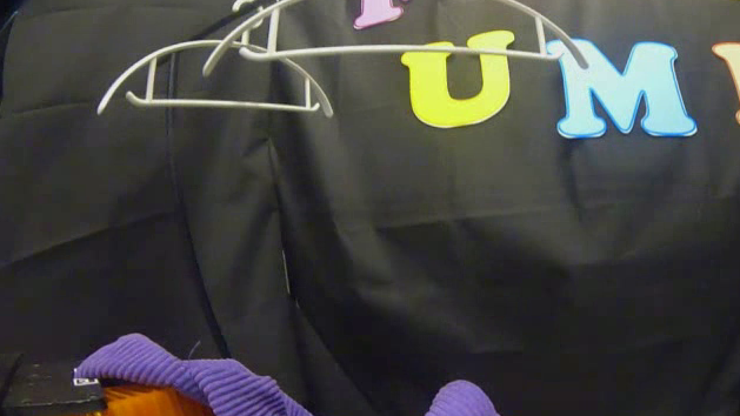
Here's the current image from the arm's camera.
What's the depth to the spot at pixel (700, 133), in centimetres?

Roughly 57.4 centimeters from the viewpoint.

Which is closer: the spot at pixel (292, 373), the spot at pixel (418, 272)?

It looks like the spot at pixel (418, 272) is nearer.

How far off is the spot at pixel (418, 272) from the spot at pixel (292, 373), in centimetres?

60.3 centimeters or so.

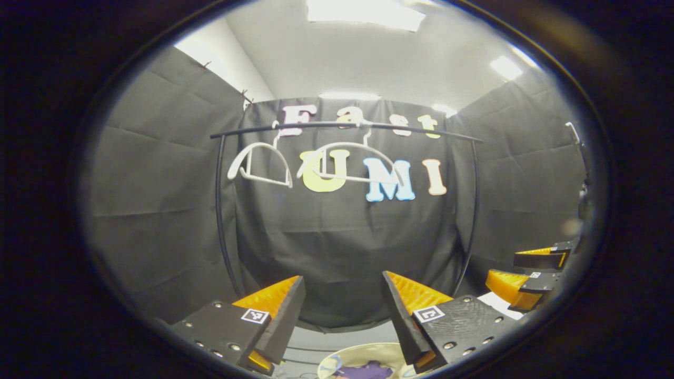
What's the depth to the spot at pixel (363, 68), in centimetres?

Roughly 180.5 centimeters from the viewpoint.

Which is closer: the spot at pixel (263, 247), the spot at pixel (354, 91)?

It looks like the spot at pixel (263, 247) is nearer.

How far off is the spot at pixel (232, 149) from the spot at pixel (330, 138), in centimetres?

74.3 centimeters or so.

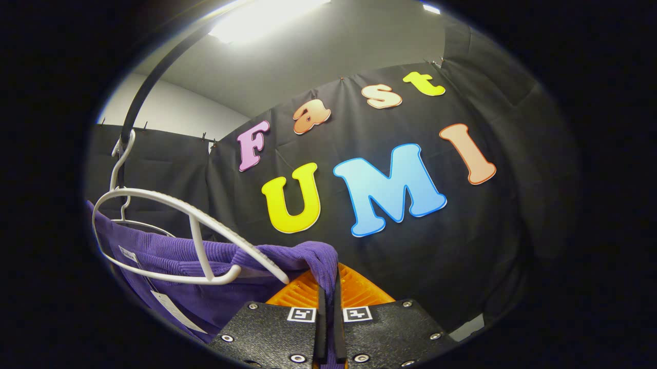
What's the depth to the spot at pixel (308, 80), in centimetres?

Roughly 183.6 centimeters from the viewpoint.

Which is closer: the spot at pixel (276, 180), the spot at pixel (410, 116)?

It looks like the spot at pixel (410, 116) is nearer.

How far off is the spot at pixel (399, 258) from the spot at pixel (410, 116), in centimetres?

60.2 centimeters or so.

